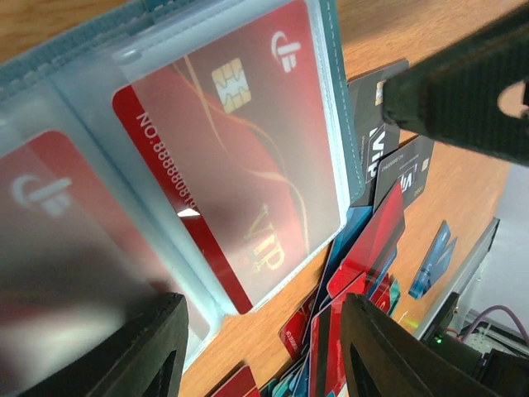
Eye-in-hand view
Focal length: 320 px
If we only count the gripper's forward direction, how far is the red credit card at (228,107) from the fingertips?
9 mm more.
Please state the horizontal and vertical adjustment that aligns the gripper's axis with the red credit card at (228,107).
It's 9 mm to the left and 57 mm up.
